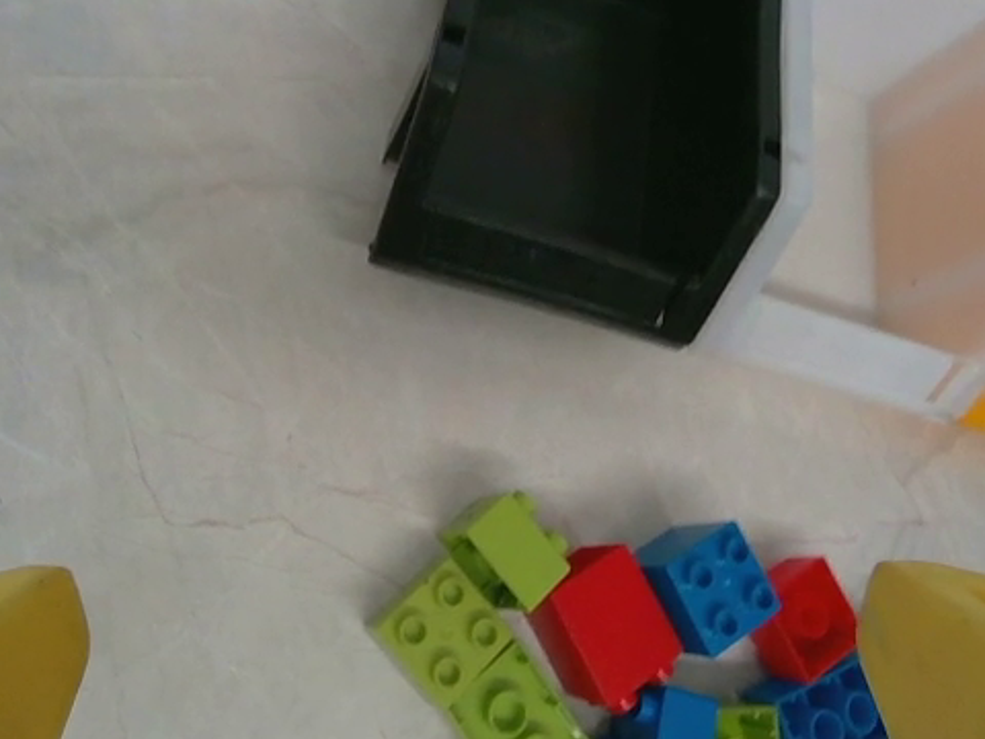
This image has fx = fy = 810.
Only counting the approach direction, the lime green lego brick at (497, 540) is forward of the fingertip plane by 12.1 centimeters.
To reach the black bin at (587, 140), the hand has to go right.
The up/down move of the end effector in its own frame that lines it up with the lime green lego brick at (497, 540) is 10.1 centimeters down.
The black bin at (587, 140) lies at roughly 34.0 centimeters from the camera.
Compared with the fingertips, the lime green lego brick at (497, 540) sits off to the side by 1.0 centimeters right.
